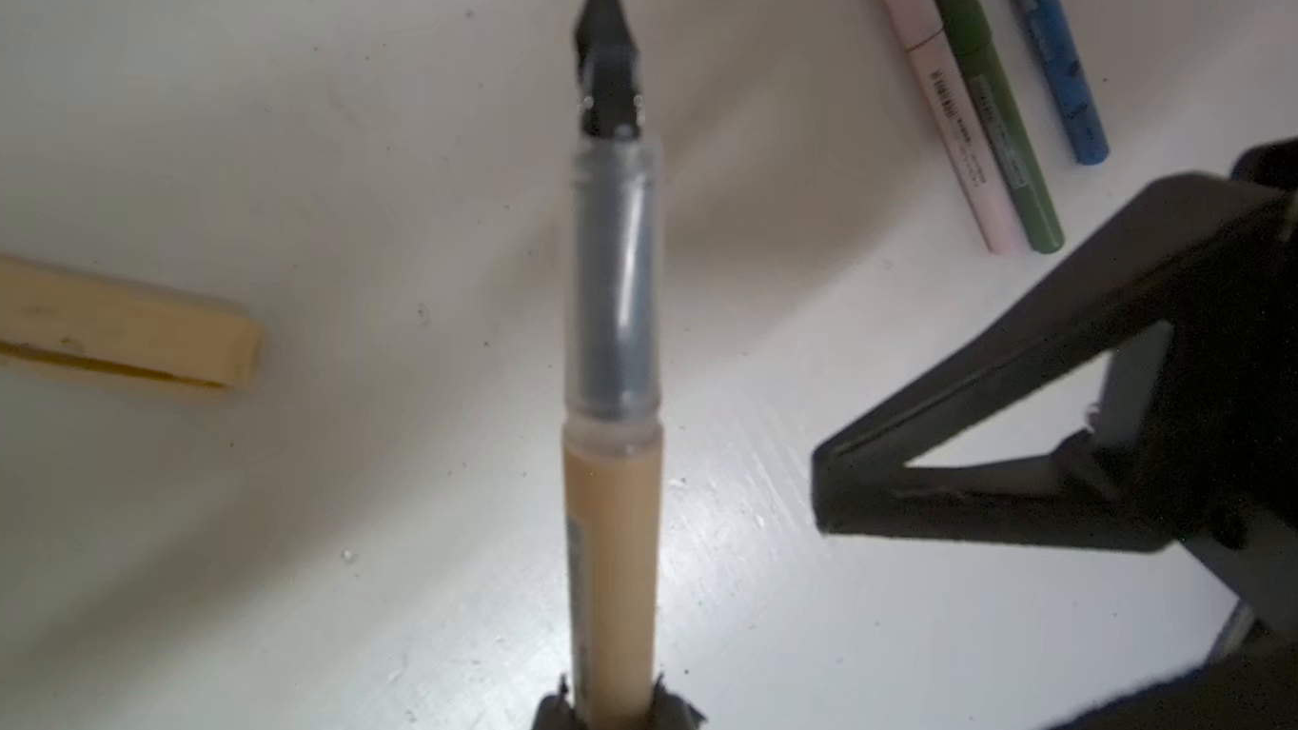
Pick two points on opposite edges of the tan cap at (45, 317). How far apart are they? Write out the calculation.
Physical size ≈ 1.8 cm
Edge pixels: (35, 368), (56, 265)
Apparent size = sqrt((56 - 35)^2 + (368 - 265)^2) = 105 px
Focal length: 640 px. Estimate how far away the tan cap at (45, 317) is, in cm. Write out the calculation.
Depth = focal length * physical size / apparent size = 640 * 1.8 / 105 = 11.0 cm
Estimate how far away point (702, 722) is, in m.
0.183
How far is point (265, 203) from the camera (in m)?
0.137
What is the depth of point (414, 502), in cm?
14.9
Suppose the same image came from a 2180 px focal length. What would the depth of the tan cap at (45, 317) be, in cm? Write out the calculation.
Depth = focal length * physical size / apparent size = 2180 * 1.8 / 105 = 37.4 cm
